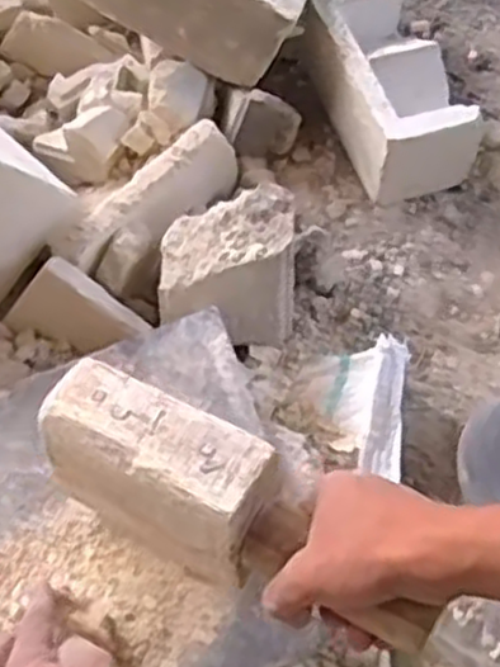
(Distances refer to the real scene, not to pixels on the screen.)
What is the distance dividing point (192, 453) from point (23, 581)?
170 millimetres

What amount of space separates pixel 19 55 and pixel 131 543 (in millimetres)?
523

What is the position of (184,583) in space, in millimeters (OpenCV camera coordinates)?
(-37, 152, 622)

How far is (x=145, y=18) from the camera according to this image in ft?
2.61

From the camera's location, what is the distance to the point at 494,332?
770mm

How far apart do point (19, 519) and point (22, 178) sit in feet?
0.78

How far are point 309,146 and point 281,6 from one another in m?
0.15

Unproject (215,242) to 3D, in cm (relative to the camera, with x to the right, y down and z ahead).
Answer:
(-2.7, -7.3, 72.6)

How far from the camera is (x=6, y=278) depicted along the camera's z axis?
0.76 m

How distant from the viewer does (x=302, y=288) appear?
2.616 feet

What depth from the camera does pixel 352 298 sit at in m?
0.79

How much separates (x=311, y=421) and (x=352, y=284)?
0.13 m

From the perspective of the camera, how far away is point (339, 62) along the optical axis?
79.9 centimetres

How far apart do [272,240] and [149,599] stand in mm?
263

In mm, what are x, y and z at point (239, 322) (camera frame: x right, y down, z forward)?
(-7, -11, 736)

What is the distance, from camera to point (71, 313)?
740mm

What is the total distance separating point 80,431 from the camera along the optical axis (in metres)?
0.55

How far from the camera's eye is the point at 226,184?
2.700ft
